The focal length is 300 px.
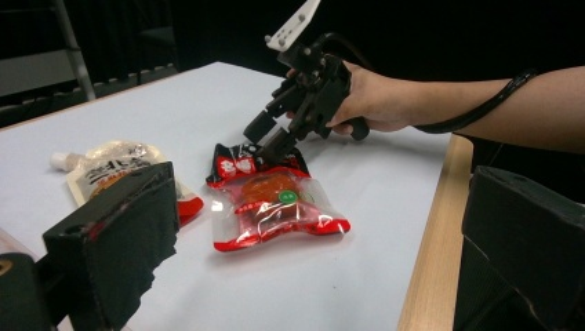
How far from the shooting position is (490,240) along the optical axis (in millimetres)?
81

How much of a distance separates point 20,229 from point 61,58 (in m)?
1.671

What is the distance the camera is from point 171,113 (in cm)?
45.3

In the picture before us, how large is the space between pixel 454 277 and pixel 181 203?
0.830ft

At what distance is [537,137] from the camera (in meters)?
0.323

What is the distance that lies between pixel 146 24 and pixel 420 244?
259.0 centimetres

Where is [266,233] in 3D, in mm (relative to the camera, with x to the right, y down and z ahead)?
(-21, 55, 244)

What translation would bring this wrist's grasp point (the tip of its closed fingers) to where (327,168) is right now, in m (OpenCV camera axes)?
(0.032, -0.004, 0.244)

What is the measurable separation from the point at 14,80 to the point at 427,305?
6.236 feet

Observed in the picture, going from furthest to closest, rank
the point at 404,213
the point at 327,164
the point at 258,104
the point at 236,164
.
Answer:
the point at 258,104 > the point at 327,164 > the point at 236,164 > the point at 404,213

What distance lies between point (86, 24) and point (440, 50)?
7.031 feet

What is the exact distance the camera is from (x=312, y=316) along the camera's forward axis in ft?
0.678

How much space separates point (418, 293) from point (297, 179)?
147 millimetres

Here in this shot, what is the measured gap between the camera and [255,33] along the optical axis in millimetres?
1322

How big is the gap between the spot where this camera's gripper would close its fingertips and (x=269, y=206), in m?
0.153

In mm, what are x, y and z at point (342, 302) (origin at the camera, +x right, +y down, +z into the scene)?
(36, 99, 216)

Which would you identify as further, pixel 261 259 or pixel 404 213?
pixel 404 213

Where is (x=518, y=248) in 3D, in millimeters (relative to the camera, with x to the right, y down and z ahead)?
(55, 20, 72)

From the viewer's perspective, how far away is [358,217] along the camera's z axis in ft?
0.958

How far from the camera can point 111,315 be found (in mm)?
62

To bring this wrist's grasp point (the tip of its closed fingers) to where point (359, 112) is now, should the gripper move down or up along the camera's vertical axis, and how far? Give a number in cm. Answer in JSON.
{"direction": "up", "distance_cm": 6.8}

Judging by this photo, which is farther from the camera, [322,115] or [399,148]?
[399,148]

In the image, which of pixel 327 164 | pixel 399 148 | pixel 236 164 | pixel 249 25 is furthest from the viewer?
pixel 249 25

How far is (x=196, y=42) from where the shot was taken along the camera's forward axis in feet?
4.811

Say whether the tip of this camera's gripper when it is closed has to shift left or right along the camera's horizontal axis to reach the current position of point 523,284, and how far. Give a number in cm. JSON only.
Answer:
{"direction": "right", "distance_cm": 4.5}

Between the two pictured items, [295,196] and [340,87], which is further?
[340,87]

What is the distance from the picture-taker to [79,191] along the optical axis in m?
0.286
